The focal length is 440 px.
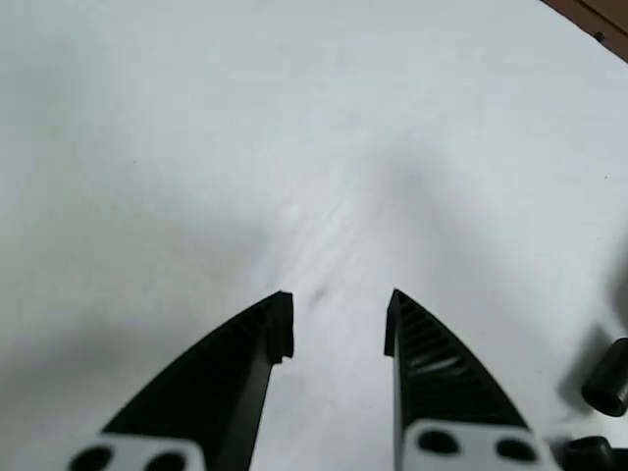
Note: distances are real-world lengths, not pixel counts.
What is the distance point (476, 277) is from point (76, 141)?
188 mm

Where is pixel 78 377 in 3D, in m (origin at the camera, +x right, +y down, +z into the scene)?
(-0.081, 0.049, 0.153)

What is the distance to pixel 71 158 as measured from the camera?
0.599 feet

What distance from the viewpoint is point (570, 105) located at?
0.924ft

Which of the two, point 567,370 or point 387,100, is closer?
point 567,370

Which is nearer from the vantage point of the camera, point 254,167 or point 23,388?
point 23,388

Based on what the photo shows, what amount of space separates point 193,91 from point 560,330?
0.684 ft

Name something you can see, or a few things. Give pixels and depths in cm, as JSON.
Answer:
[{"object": "small dark cylinder", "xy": [608, 378], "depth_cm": 19.2}]

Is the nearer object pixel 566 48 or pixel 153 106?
pixel 153 106

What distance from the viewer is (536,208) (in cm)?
23.9

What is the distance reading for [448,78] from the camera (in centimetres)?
26.2

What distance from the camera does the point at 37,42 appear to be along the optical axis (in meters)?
0.200

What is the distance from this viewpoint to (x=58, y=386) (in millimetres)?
150

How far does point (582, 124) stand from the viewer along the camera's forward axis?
0.278 metres

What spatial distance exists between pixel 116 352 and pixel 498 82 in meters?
0.254

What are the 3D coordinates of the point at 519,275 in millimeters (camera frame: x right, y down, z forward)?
(101, 20, 219)

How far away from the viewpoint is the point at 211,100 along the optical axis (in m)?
0.212

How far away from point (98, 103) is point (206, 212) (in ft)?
0.227
